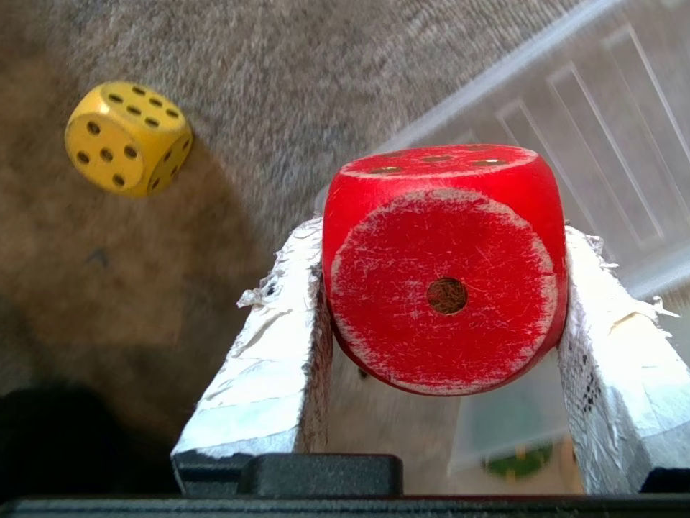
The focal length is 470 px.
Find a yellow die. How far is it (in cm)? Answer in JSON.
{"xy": [129, 139], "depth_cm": 25.5}
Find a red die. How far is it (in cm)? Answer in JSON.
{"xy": [443, 274], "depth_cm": 9.4}
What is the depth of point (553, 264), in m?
0.094
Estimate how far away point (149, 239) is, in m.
0.346
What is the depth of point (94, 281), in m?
0.371
